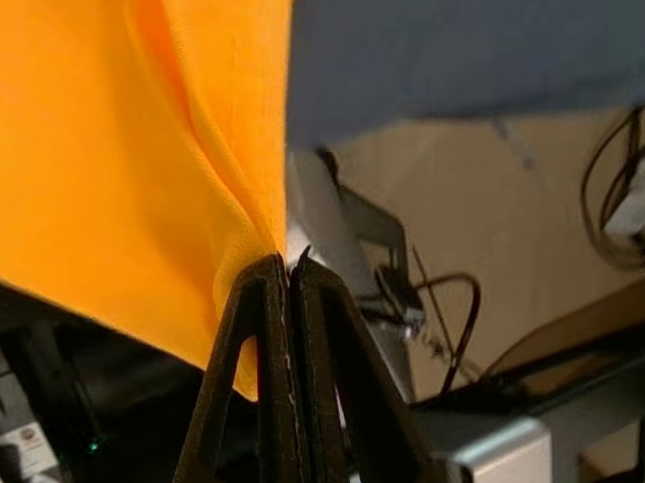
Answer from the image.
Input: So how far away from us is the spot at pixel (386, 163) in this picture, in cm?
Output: 92.5
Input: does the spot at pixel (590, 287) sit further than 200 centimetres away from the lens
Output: No
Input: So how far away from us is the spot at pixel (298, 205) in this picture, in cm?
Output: 62.8
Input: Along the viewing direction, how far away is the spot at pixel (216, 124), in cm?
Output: 13.2
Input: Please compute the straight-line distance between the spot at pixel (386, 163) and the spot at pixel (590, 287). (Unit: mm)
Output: 467
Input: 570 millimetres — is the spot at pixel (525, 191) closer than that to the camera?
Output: No
